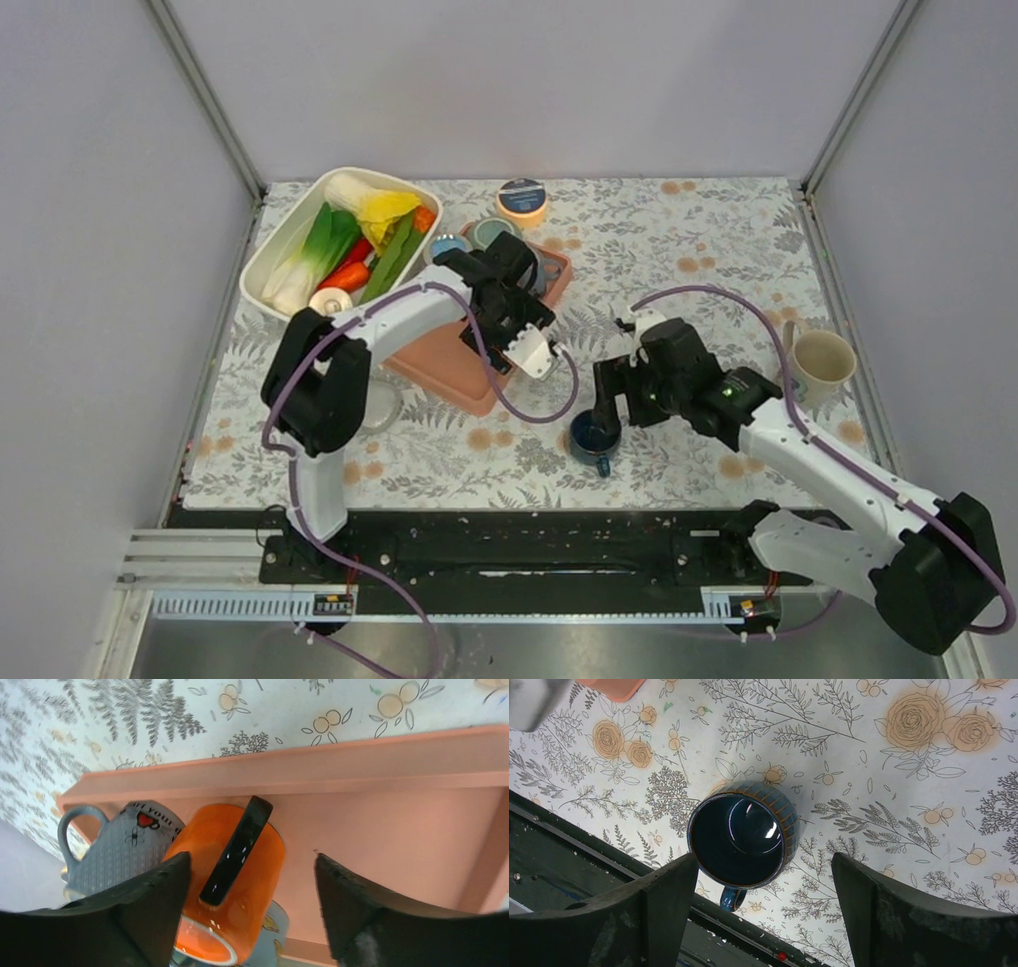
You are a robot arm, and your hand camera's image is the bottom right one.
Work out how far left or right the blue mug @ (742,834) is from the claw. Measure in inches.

0.8 inches to the left

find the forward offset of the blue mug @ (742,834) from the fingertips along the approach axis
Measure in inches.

2.8 inches

